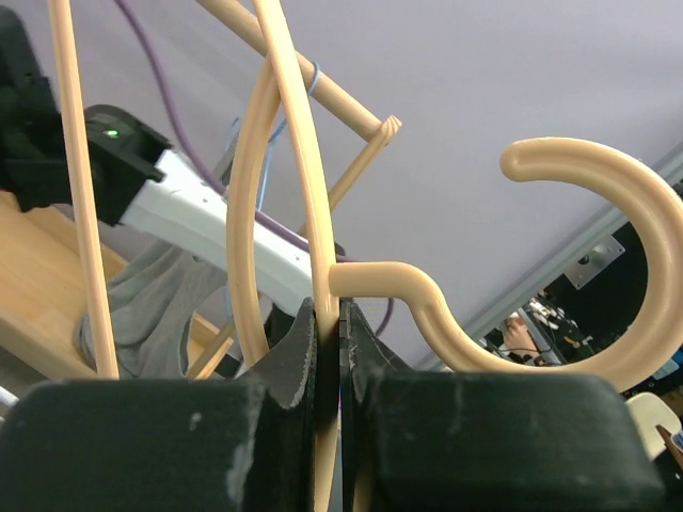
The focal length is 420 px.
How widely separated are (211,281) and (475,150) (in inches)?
17.42

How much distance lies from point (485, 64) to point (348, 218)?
0.319 metres

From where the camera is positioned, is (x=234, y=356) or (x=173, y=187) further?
(x=234, y=356)

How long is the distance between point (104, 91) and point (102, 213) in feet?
1.763

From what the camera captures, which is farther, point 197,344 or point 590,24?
point 197,344

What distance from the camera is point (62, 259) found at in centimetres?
76.6

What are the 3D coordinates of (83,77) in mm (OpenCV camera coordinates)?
(-444, -311, 710)

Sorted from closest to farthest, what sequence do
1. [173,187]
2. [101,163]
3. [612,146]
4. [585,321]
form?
[101,163] → [173,187] → [612,146] → [585,321]

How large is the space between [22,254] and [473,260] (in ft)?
2.587

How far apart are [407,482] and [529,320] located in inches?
38.19

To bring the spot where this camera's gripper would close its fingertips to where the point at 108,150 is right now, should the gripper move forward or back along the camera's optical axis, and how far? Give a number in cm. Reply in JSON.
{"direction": "forward", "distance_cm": 13.3}

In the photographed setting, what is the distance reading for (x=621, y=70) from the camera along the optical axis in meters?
0.579

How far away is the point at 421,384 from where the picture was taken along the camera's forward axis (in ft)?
0.112

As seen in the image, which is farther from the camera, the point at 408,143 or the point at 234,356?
the point at 234,356

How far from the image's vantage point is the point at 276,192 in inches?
29.40

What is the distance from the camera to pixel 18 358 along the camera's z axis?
60.9 cm

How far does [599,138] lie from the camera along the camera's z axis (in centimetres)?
61.9

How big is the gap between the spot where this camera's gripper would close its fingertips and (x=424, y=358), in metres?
0.734

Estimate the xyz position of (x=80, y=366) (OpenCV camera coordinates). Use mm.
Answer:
(-383, 158, 607)

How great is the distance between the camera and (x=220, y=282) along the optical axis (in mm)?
483

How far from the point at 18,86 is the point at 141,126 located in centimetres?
7.8

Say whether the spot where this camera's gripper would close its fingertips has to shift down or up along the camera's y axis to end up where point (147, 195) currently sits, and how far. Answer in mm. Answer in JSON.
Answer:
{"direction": "up", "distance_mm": 64}

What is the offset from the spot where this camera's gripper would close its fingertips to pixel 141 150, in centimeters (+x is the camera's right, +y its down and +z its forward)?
(-15.0, -10.0, 16.8)

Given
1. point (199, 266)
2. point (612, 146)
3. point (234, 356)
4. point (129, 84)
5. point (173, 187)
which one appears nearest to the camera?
point (173, 187)

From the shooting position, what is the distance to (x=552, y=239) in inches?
27.37

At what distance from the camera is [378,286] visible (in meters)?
0.117

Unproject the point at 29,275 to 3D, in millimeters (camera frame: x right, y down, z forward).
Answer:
(-533, 30, 705)
